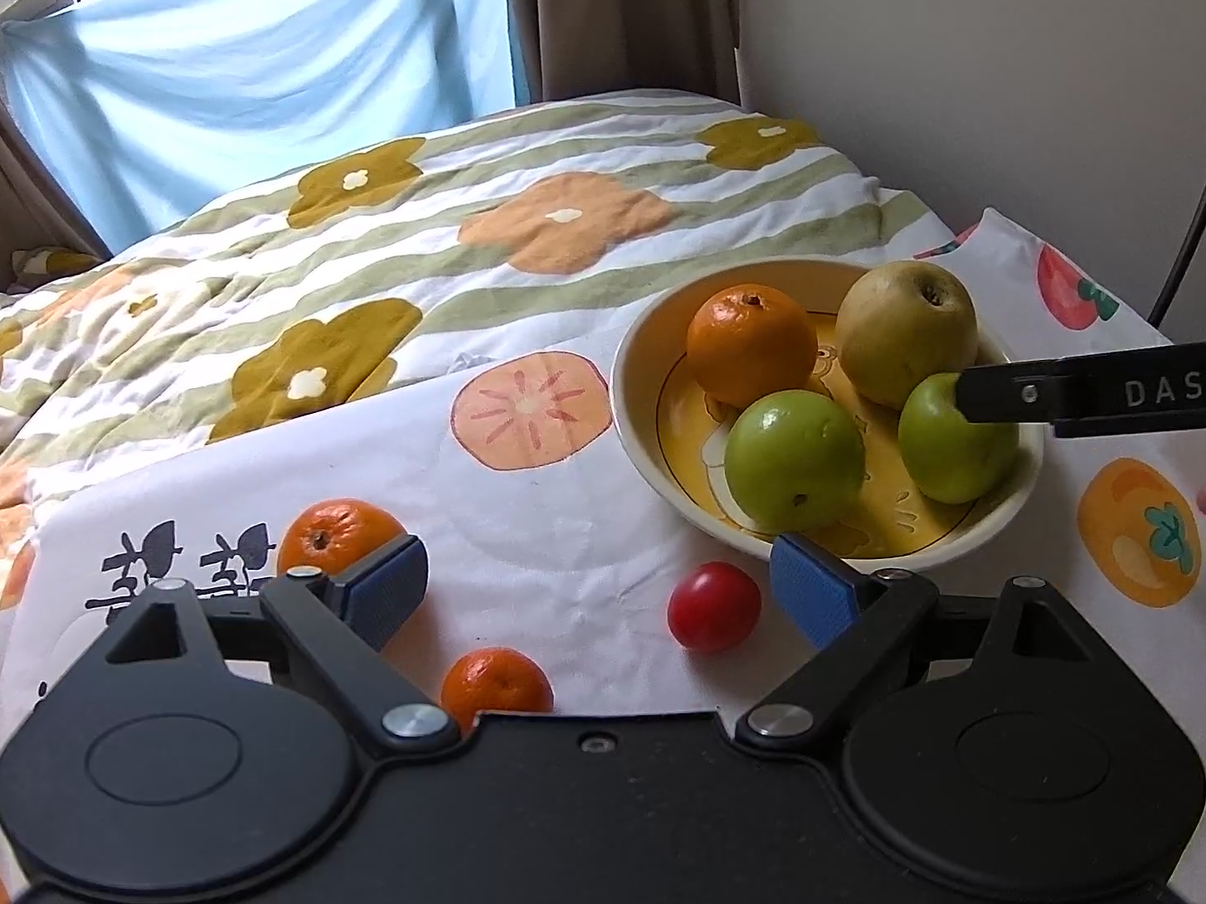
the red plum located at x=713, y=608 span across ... 3.5 cm
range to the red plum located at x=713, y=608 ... 20.3 cm
